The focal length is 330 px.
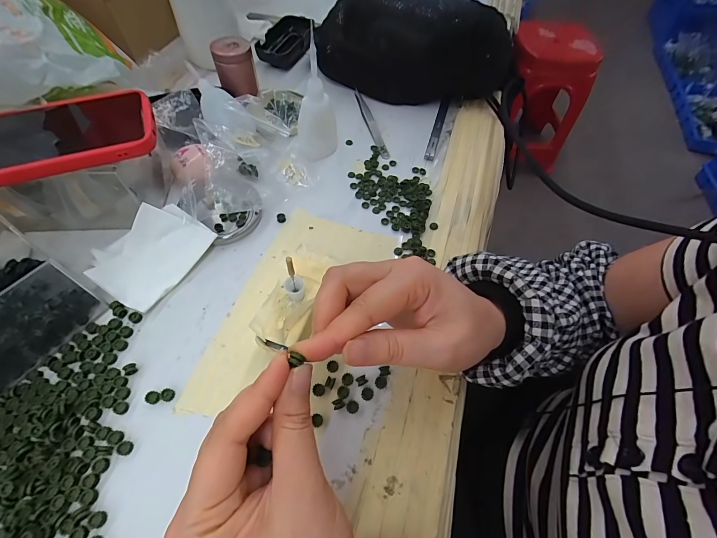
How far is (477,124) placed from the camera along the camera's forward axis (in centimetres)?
40.5

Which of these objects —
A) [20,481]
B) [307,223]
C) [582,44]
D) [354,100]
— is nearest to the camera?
[20,481]

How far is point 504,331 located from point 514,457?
18.0 centimetres

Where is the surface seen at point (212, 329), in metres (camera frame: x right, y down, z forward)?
(-0.119, 0.049, 0.268)

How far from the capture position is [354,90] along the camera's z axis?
1.457 feet

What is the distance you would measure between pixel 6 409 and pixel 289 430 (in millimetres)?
222

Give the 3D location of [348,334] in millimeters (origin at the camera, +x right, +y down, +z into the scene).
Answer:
(-5, 34, 169)

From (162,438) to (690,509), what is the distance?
0.304 m

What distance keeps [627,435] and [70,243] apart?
0.458 metres

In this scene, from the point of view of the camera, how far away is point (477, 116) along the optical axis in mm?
419

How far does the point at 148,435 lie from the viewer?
0.227 m

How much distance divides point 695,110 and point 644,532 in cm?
247.5

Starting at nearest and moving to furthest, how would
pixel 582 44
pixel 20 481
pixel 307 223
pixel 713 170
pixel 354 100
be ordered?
1. pixel 20 481
2. pixel 307 223
3. pixel 354 100
4. pixel 582 44
5. pixel 713 170

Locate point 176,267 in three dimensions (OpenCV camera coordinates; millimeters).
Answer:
(-158, -1, 285)

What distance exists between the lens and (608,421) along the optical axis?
21.4 cm

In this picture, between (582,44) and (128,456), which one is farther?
(582,44)

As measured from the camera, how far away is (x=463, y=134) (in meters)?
0.395

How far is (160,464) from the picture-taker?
21.9cm

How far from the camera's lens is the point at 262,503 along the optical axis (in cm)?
14.2

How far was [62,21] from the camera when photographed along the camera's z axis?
1.049 feet

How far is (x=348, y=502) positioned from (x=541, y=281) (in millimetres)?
215

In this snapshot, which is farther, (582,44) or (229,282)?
(582,44)

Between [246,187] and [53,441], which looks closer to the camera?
[53,441]
